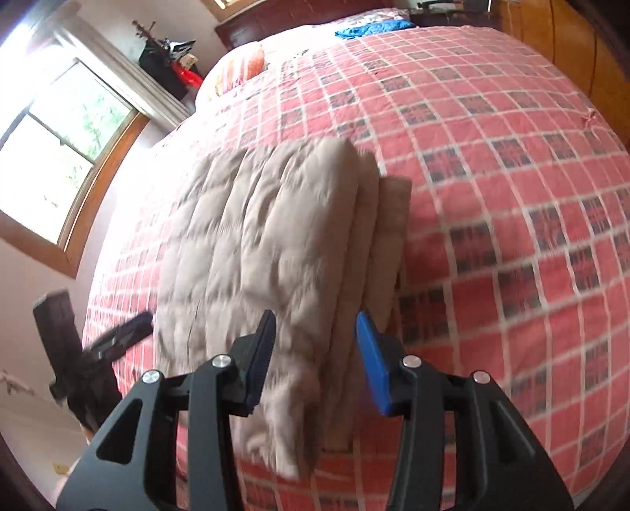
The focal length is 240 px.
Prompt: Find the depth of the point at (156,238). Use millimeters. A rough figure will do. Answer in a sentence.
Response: The range from the camera to the point at (156,238) is 422 millimetres.

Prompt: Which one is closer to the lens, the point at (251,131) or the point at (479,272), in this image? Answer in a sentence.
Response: Checking the point at (251,131) against the point at (479,272), the one with less depth is the point at (479,272).

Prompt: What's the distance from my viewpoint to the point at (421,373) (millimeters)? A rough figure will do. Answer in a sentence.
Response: The point at (421,373) appears at a camera distance of 68 millimetres.

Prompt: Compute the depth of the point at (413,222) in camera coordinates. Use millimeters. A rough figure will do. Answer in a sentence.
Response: The photo places the point at (413,222) at a depth of 198 millimetres.

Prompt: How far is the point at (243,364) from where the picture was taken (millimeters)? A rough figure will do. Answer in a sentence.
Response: The point at (243,364) lies at roughly 76 millimetres from the camera.

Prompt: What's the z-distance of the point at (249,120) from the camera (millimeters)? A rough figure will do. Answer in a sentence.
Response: From the lens, the point at (249,120) is about 399 millimetres away.

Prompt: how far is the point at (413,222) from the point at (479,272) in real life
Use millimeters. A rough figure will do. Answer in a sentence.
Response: distance from the point at (479,272) to the point at (413,222) is roughly 73 millimetres

